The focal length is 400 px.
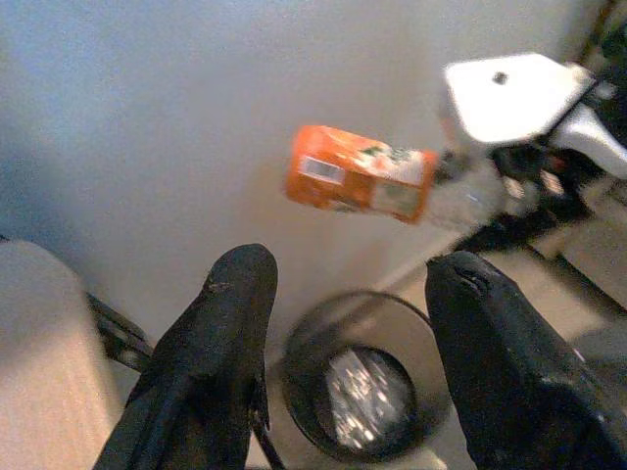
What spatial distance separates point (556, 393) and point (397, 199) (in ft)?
0.644

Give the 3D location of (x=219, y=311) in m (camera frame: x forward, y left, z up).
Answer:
(0.071, 0.017, -0.013)

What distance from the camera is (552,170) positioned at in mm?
192

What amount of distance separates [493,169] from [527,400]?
163 mm

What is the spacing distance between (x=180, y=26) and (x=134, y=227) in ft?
0.575

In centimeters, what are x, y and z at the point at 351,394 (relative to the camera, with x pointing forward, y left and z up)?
(77.5, -6.4, -30.0)

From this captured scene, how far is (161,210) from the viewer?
35.3 cm

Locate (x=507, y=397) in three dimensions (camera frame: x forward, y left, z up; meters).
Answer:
(0.065, -0.031, -0.026)

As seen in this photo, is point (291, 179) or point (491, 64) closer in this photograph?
point (491, 64)

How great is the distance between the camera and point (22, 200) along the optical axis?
27.3cm

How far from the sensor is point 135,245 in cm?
36.5

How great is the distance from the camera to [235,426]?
0.230 feet

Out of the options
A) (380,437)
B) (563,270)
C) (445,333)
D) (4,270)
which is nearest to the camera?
(445,333)

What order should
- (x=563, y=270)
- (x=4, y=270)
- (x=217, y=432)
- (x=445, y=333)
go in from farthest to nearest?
(x=563, y=270), (x=4, y=270), (x=445, y=333), (x=217, y=432)

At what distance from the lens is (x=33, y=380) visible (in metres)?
0.177

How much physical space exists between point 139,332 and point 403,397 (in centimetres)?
53.2

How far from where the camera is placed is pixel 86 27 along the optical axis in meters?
0.222

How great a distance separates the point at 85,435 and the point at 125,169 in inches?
7.86

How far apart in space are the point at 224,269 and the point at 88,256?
31.1cm

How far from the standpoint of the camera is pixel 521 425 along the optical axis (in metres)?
0.063

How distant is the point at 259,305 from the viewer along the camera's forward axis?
0.084 meters

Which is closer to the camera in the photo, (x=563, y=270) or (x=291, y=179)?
(x=291, y=179)

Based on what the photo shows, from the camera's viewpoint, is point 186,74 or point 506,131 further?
point 186,74
